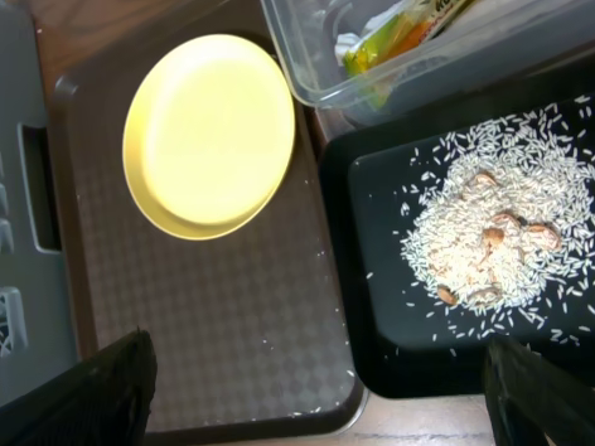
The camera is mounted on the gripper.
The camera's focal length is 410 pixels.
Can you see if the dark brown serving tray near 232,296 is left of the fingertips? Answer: yep
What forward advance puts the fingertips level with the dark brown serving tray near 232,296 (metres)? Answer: 0.231 m
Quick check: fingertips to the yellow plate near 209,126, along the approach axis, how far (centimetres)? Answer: 31.1 cm
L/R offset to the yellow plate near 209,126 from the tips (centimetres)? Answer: left 10.0 cm
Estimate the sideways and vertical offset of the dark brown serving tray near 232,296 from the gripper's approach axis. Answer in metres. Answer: left 0.074 m and down 0.145 m
